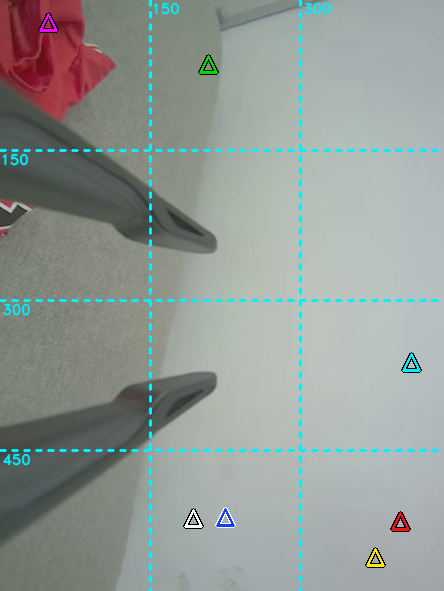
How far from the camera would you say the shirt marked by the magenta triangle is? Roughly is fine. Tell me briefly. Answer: The depth is 8 in.
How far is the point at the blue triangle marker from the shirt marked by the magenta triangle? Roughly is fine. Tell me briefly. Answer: Just about 26 in.
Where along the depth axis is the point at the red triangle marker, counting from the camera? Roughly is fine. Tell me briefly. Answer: Approximately 17 in.
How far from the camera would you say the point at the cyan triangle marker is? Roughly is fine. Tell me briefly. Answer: It's about 20 in away.
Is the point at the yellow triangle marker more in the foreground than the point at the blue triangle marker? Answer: yes
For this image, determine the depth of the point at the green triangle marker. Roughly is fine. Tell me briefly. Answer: Its depth is about 23 in.
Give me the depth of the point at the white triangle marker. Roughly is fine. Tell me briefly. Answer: Roughly 21 in from the viewpoint.
